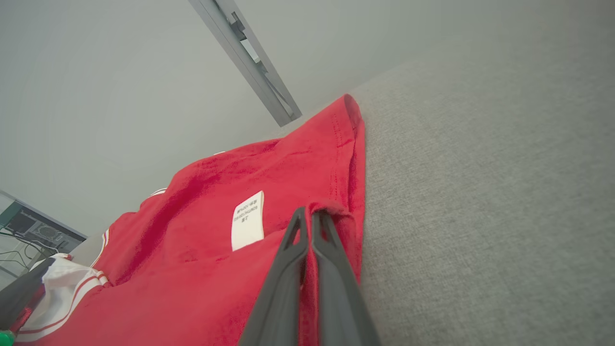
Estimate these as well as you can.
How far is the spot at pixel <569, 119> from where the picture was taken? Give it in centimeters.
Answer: 12.5 cm
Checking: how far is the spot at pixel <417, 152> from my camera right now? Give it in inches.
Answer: 6.5 in
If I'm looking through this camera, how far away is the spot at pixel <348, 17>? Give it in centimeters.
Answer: 44.5 cm
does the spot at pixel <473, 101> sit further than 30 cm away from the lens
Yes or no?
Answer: No
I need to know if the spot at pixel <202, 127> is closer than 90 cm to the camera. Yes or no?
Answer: Yes
